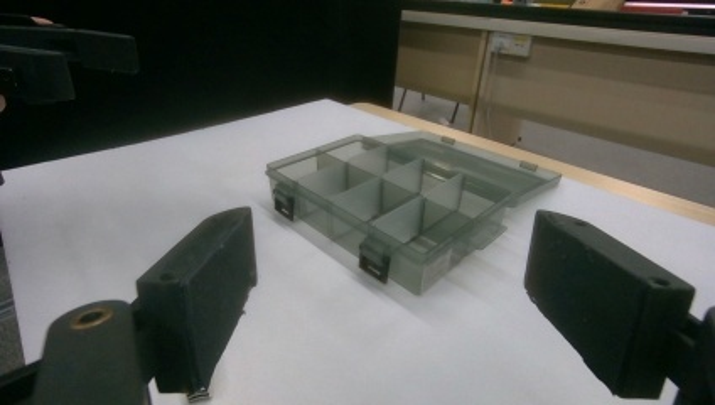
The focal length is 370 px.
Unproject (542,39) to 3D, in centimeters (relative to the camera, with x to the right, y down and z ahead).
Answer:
(72.9, -64.2, 142.1)

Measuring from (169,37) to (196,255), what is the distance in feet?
3.508

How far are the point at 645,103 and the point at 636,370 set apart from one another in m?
1.572

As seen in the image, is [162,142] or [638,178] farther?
[638,178]

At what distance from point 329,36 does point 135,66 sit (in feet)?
3.923

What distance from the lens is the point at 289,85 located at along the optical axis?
127.8cm

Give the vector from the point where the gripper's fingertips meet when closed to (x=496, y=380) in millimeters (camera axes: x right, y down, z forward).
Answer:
(72, 94, 98)

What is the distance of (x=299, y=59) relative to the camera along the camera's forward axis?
127.0cm

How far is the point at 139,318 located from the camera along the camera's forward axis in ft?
0.207

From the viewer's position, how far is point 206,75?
1043mm

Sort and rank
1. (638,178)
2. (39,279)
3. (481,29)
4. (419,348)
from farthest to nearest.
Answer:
(638,178) → (481,29) → (39,279) → (419,348)

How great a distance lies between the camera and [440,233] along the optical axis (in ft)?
1.008

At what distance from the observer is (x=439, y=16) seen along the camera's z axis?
1636 mm

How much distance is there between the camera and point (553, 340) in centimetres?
23.6

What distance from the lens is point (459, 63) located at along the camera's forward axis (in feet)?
5.648

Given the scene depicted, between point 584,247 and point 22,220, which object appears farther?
point 22,220

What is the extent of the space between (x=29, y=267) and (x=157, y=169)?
17.5 centimetres

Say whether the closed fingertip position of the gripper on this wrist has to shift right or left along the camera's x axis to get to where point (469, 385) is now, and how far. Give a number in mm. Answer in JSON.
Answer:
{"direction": "right", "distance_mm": 56}

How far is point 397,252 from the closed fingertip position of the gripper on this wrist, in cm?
14.8

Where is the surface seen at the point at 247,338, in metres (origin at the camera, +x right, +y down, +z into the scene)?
(-0.069, 0.086, 0.233)

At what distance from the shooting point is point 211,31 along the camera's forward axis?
1010 millimetres

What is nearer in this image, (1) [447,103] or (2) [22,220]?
(2) [22,220]

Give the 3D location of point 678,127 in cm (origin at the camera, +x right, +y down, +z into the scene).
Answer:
(107.8, -25.5, 121.3)

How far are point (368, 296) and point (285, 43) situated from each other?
1.141 m

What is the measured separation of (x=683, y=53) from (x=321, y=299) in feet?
4.807

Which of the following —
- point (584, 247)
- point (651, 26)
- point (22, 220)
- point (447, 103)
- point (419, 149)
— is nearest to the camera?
point (584, 247)

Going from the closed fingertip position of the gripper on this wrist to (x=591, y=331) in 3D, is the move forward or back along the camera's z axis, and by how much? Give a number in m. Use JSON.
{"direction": "back", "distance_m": 0.037}
